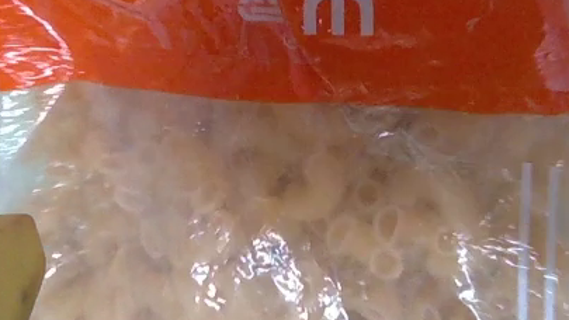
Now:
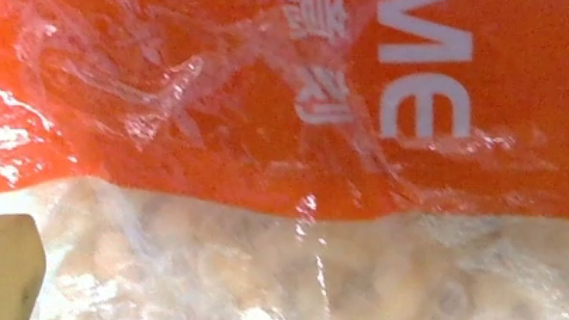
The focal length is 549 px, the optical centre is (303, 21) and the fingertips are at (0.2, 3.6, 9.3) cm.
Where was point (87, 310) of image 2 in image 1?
[72, 188]
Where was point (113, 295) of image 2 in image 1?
[92, 177]
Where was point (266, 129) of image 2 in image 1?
[216, 29]
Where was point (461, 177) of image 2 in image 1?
[367, 70]
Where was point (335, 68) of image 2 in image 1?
out of view
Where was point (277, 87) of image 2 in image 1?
out of view
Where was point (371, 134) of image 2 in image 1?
[296, 31]
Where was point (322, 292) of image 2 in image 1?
[261, 179]
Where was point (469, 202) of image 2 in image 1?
[375, 93]
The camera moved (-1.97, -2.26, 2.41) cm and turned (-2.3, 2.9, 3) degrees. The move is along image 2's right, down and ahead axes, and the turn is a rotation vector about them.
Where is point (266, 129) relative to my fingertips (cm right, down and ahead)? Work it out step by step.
Same point in image 1: (216, 29)
Lens distortion: small
Corrected for the turn = (216, 29) rotated by (2.3, -2.9, -3) degrees = (187, 12)
Disparity in y = 12 - 129 = -117 px
Pixels from centre = 12 - 21 = -9 px
Depth = (focal length × move down - pixels from centre × move ahead) / disparity = (549 × (-2.26) - (-9) × 2.41) / (-117) = (-1240.74 - (-21.69)) / (-117) = -1219.05 / (-117) = 10.4 cm
Right of the camera = (x - centre x) × depth / focal length = (266 - 303) × 10.4 / 549 = -0.7 cm
Down from the camera = (y - centre y) × depth / focal length = (129 - 21) × 10.4 / 549 = 2.0 cm
From the fingertips = (right, down, depth) - fingertips = (-0.7, 2.0, 10.4) - (0.2, 3.6, 9.3) = (-0.9, -1.6, 1.1) cm
Between the fingers? no
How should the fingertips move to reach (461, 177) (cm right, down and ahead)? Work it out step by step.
Same point in image 1: (367, 70)
Lens distortion: small
Corrected for the turn = (367, 70) rotated by (2.3, -2.9, -3) degrees = (341, 45)
Disparity in y = 45 - 177 = -132 px
Pixels from centre = 45 - 21 = 24 px
Depth = (focal length × move down - pixels from centre × move ahead) / disparity = (549 × (-2.26) - 24 × 2.41) / (-132) = (-1240.74 - 57.84) / (-132) = -1298.58 / (-132) = 9.8 cm
Right of the camera = (x - centre x) × depth / focal length = (461 - 303) × 9.8 / 549 = 2.8 cm
Down from the camera = (y - centre y) × depth / focal length = (177 - 21) × 9.8 / 549 = 2.8 cm
From the fingertips = (right, down, depth) - fingertips = (2.8, 2.8, 9.8) - (0.2, 3.6, 9.3) = (2.6, -0.8, 0.5) cm
Between the fingers? maybe
